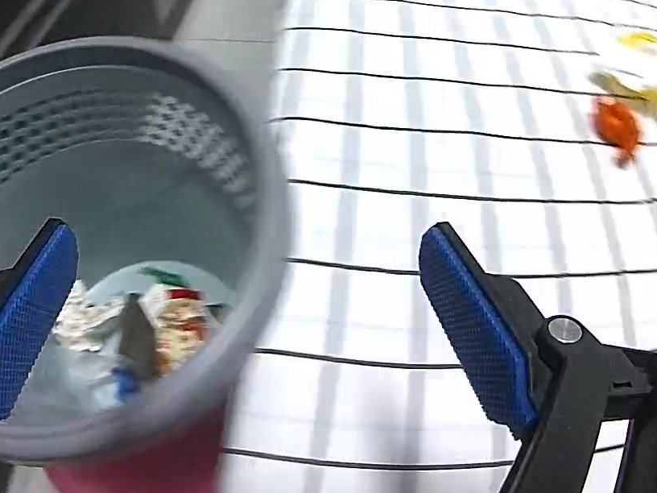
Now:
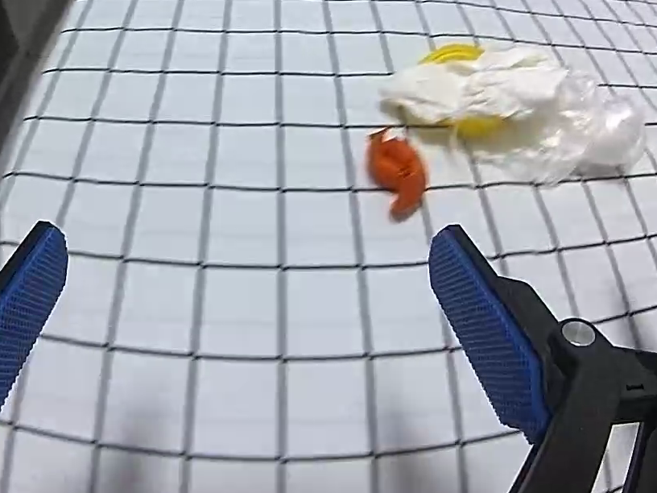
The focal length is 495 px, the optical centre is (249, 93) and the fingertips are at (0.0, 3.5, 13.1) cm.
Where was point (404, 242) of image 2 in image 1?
[630, 184]
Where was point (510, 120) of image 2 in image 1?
out of view
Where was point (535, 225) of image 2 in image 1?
out of view
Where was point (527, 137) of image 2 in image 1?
out of view
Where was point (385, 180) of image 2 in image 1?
[608, 136]
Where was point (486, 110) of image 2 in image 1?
out of view
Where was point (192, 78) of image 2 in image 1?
[433, 43]
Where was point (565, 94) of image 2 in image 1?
out of view
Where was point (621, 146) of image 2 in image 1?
out of view
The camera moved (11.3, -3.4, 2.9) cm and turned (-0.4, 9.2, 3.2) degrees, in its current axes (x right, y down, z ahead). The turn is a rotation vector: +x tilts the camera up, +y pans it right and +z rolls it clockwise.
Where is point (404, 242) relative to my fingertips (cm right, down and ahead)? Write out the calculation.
In image 1: (630, 184)
Lens distortion: too large to triangulate
Estimated depth ≈ 23.7 cm
Right of the camera ≈ 8.0 cm
Down from the camera ≈ 7.6 cm
Offset = (right, down, depth) - fingertips = (8.0, 7.6, 23.7) - (0.0, 3.5, 13.1) = (8.0, 4.1, 10.6) cm
Would the fingertips close on that exact spot? no
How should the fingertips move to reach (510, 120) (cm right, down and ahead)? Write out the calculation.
In image 1: out of view, so can't triangulate
Estimated depth ≈ 26.3 cm
Right of the camera ≈ 15.4 cm
Down from the camera ≈ 1.6 cm
Offset = (right, down, depth) - fingertips = (15.4, 1.6, 26.3) - (0.0, 3.5, 13.1) = (15.4, -1.9, 13.2) cm
Would the fingertips close on that exact spot? no
